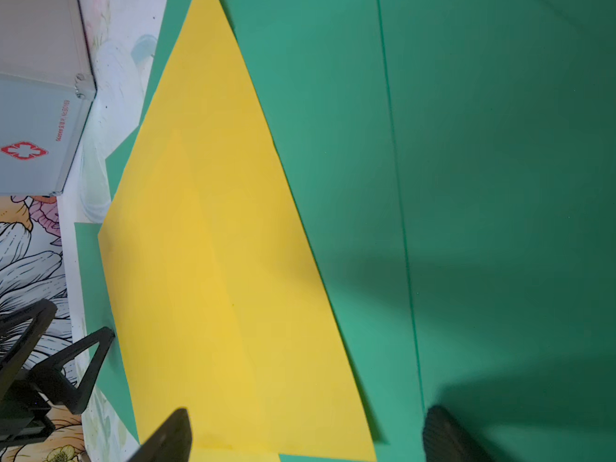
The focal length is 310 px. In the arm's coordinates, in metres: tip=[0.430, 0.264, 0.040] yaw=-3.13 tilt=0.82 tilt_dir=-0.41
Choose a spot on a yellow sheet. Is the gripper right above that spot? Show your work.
Yellow sheet: pixel (233, 348)
Going straight down, the gripper lands at: (370, 376)
Offset right in the image ≈ -0.087 m
Offset up in the image ≈ -0.019 m (as if seen from straight overhead; perspective puts the point's pixel above the landing spot)
Image right, in the arm's axes = (cos(yaw), sin(yaw)) = (cos(-3.13), sin(-3.13)) = (-1.000, -0.012)
Image up, in the arm's axes = (-sin(yaw), cos(yaw)) = (0.012, -1.000)
Move = offset right × image right + offset up × image up = -0.087 × (-1.000, -0.012) + (-0.019) × (0.012, -1.000) = (0.087, 0.020) m
New position = tip + move = (0.430, 0.264) + (0.087, 0.020) = (0.517, 0.284) m
Length of the move = √(0.087² + 0.020²) = 0.089 m
Lined up (within 0.02 m)? 0.089 ≥ 0.02, so no
